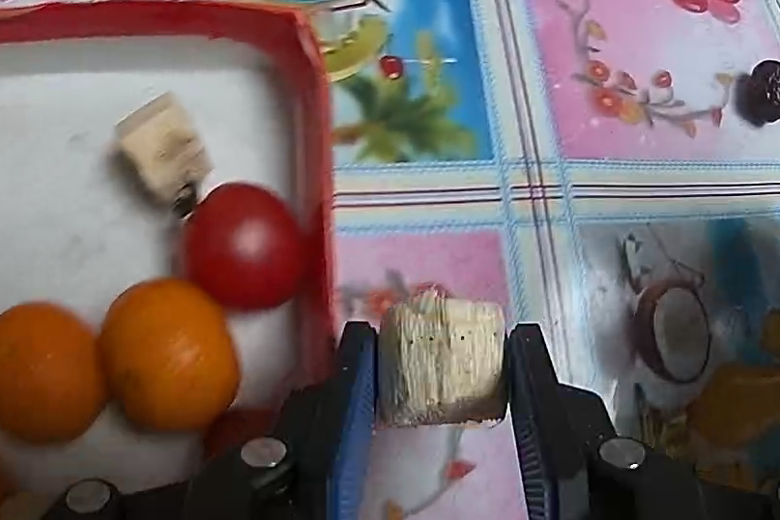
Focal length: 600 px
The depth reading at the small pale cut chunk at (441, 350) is 0.103 m.
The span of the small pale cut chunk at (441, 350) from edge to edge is 0.022 m.
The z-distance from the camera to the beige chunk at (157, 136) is 0.137 m.
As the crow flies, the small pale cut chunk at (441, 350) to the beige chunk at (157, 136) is 0.089 m.
